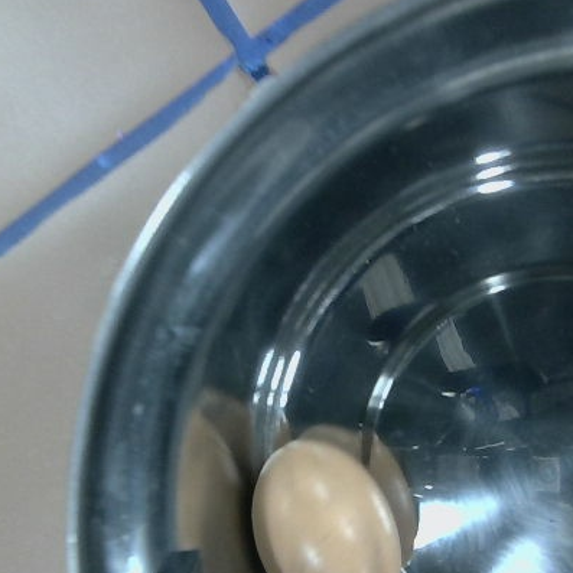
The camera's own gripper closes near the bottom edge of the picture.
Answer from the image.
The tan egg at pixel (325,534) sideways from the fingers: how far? 0.6 in to the left
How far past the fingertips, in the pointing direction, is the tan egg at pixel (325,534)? ~1.6 in
